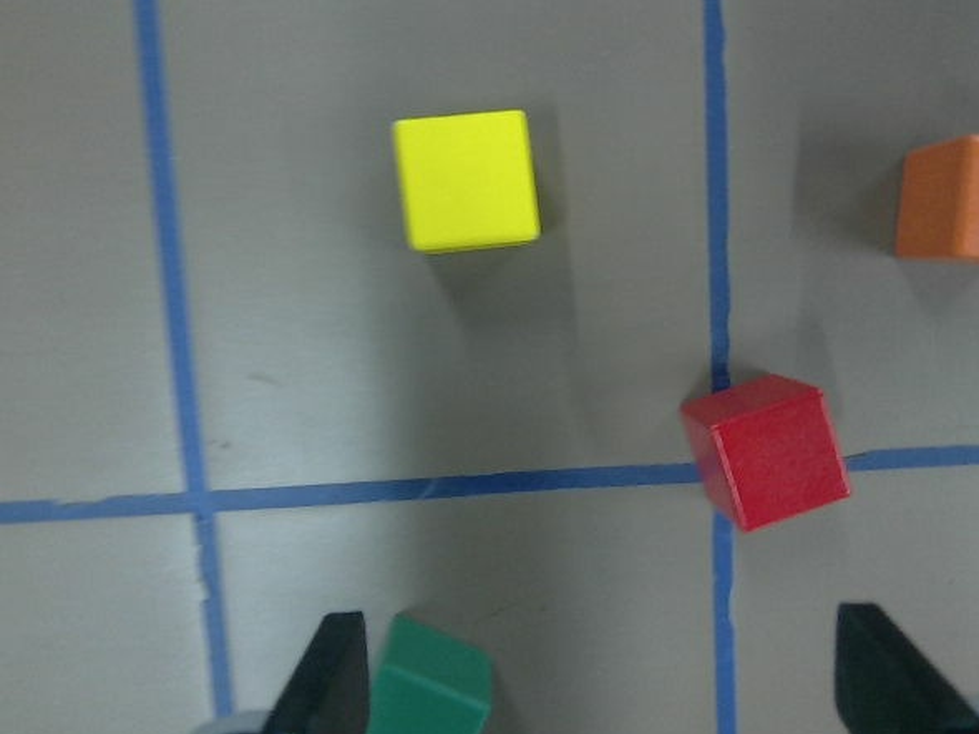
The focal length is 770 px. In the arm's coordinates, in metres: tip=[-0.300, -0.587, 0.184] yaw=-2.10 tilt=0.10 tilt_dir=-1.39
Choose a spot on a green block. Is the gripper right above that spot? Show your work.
Green block: at (433, 678)
Going straight down, the gripper lands at: (533, 453)
Gap right in the image ≈ -0.046 m
Gap up in the image ≈ -0.085 m
Image right, in the arm's axes = (cos(yaw), sin(yaw)) = (cos(-2.10), sin(-2.10)) = (-0.505, -0.863)
Image up, in the arm's axes = (-sin(yaw), cos(yaw)) = (0.863, -0.505)
Move = gap right × image right + gap up × image up = -0.046 × (-0.505, -0.863) + (-0.085) × (0.863, -0.505) = (-0.050, 0.083) m
Target = tip + move = (-0.300, -0.587) + (-0.050, 0.083) = (-0.350, -0.504) m
Distance to move = √((-0.050)² + 0.083²) = 0.097 m
Lined up (within 0.02 m)? 0.097 ≥ 0.02, so no
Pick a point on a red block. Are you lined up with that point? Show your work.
Red block: at (760, 435)
Going straight down, the gripper lands at: (533, 453)
Gap right in the image ≈ 0.090 m
Gap up in the image ≈ 0.013 m
Image right, in the arm's axes = (cos(yaw), sin(yaw)) = (cos(-2.10), sin(-2.10)) = (-0.505, -0.863)
Image up, in the arm's axes = (-sin(yaw), cos(yaw)) = (0.863, -0.505)
Move = gap right × image right + gap up × image up = 0.090 × (-0.505, -0.863) + 0.013 × (0.863, -0.505) = (-0.034, -0.084) m
Target = tip + move = (-0.300, -0.587) + (-0.034, -0.084) = (-0.334, -0.671) m
Distance to move = √((-0.034)² + (-0.084)²) = 0.091 m
Lined up (within 0.02 m)? 0.091 ≥ 0.02, so no
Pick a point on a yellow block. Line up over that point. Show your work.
Yellow block: at (467, 175)
Going straight down, the gripper lands at: (533, 453)
Gap right in the image ≈ -0.026 m
Gap up in the image ≈ 0.118 m
Image right, in the arm's axes = (cos(yaw), sin(yaw)) = (cos(-2.10), sin(-2.10)) = (-0.505, -0.863)
Image up, in the arm's axes = (-sin(yaw), cos(yaw)) = (0.863, -0.505)
Move = gap right × image right + gap up × image up = -0.026 × (-0.505, -0.863) + 0.118 × (0.863, -0.505) = (0.115, -0.037) m
Target = tip + move = (-0.300, -0.587) + (0.115, -0.037) = (-0.185, -0.624) m
Distance to move = √(0.115² + (-0.037)²) = 0.121 m
Already lined up (within 0.02 m)? 0.121 ≥ 0.02, so no
